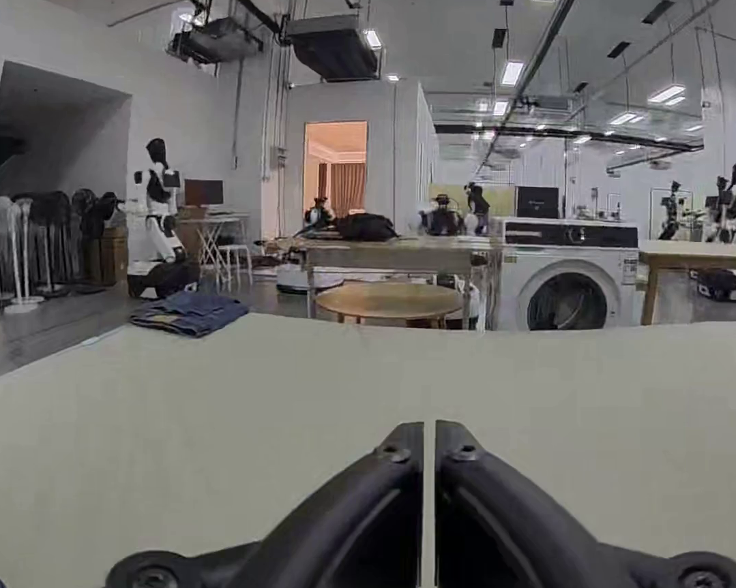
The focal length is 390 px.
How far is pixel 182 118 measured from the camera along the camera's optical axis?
4953 millimetres

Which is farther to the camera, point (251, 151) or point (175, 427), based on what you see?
point (251, 151)

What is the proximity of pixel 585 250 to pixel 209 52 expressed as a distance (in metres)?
6.160

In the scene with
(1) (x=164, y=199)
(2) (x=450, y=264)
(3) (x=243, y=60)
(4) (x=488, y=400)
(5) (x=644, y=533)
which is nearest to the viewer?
(5) (x=644, y=533)

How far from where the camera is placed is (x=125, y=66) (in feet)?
12.269

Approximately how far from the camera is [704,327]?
84.7cm

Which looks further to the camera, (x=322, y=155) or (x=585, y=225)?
(x=322, y=155)

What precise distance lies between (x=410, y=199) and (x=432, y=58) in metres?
3.801

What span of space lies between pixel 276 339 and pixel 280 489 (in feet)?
1.746

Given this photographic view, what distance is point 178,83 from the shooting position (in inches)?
185.74

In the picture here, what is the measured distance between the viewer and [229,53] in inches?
203.92

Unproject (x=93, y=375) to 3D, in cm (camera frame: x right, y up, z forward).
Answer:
(-53.2, -16.7, 63.3)

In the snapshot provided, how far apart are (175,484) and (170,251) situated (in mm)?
3588

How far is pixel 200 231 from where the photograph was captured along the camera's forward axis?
4.551 m

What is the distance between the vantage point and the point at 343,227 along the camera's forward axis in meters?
1.735

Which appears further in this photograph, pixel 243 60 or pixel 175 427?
pixel 243 60

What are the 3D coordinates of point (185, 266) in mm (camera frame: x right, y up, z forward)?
(-1775, 230, 3538)

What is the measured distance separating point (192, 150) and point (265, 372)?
5.660m

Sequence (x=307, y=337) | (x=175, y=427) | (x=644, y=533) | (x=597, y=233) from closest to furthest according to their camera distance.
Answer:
(x=644, y=533), (x=175, y=427), (x=307, y=337), (x=597, y=233)

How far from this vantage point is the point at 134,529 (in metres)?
0.306

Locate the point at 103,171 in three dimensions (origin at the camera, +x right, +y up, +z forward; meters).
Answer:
(-3.527, 1.476, 4.215)

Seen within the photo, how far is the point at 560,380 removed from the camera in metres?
0.659

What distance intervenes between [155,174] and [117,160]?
154.0 cm
